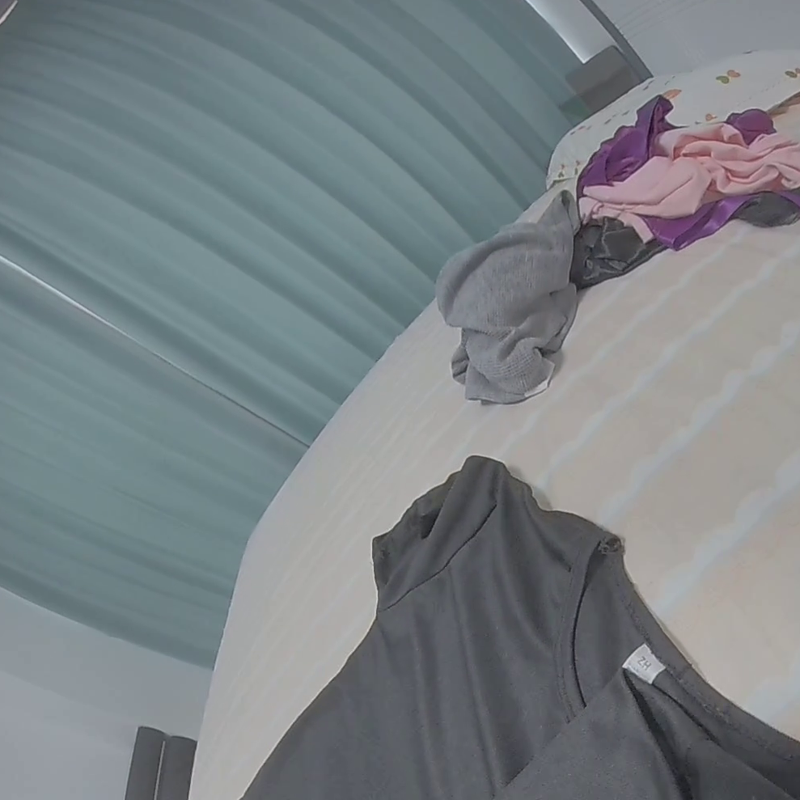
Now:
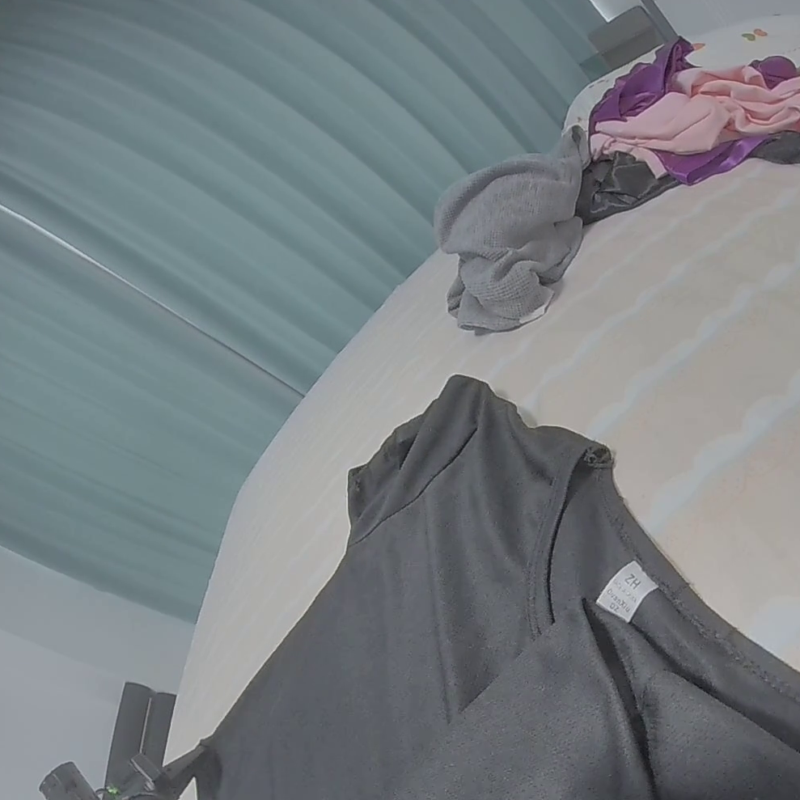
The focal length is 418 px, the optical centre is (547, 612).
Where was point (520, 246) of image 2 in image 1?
[521, 322]
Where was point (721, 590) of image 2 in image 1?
[721, 670]
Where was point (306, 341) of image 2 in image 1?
[305, 390]
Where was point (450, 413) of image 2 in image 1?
[471, 491]
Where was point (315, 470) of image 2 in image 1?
[331, 527]
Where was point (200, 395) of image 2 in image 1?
[206, 445]
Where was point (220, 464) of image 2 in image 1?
[227, 511]
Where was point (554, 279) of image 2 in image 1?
[553, 350]
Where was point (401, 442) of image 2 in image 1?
[424, 515]
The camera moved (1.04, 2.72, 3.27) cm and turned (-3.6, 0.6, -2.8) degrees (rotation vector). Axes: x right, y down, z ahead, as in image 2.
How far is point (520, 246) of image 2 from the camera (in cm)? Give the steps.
Match in image 1: (521, 322)
Lens distortion: too large to triangulate
Estimated depth ≈ 30.8 cm
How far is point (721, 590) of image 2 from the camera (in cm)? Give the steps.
Match in image 1: (721, 670)
Lens distortion: too large to triangulate
Estimated depth ≈ 15.1 cm
